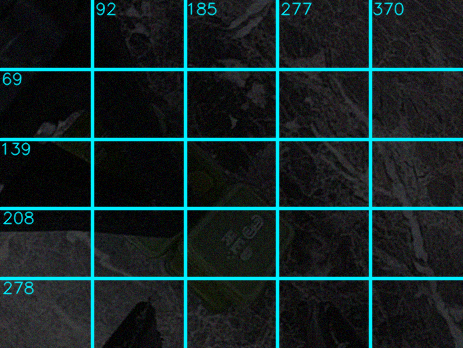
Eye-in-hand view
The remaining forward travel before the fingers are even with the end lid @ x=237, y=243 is 2.9 cm.
